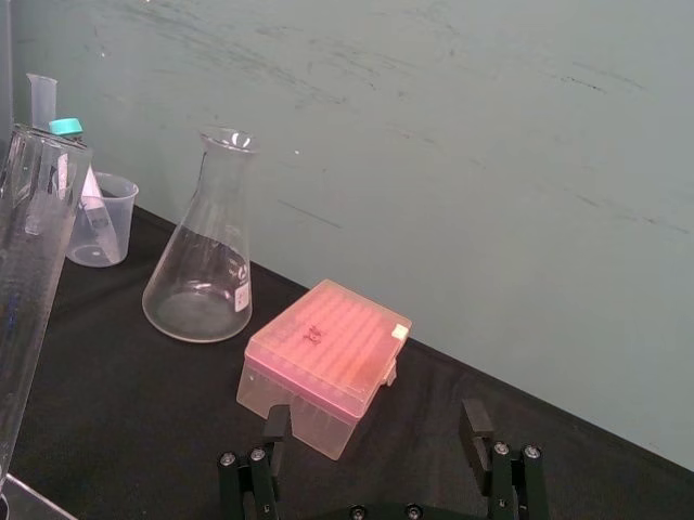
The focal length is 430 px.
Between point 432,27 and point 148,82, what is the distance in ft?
1.608

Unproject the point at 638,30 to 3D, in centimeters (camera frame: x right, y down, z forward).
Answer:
(33.3, -27.5, 49.2)

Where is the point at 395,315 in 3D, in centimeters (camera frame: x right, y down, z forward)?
(3.6, 4.0, 34.9)

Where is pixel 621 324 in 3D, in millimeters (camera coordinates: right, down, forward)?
(386, 82, 604)

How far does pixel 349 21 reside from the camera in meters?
0.592

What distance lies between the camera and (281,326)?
0.939ft

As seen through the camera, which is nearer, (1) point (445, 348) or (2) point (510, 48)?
(2) point (510, 48)

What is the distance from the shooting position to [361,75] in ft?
2.004

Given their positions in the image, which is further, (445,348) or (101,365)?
(445,348)

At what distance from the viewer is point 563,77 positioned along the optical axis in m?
0.531

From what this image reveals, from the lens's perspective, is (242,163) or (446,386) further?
(446,386)

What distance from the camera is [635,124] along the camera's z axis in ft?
1.711

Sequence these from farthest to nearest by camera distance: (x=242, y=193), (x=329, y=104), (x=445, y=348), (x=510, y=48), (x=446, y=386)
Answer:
1. (x=445, y=348)
2. (x=329, y=104)
3. (x=510, y=48)
4. (x=446, y=386)
5. (x=242, y=193)

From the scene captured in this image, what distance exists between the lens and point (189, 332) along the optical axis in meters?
0.318

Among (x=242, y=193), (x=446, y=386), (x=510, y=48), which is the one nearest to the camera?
(x=242, y=193)

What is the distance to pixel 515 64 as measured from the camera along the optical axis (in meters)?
0.543

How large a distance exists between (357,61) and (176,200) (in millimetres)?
420

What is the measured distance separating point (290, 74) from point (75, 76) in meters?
0.442

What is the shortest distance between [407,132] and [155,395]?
1.597 ft

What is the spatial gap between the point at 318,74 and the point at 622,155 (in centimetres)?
43.0

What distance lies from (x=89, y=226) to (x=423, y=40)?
46.9cm

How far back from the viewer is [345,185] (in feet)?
2.211

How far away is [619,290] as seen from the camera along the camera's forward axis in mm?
590
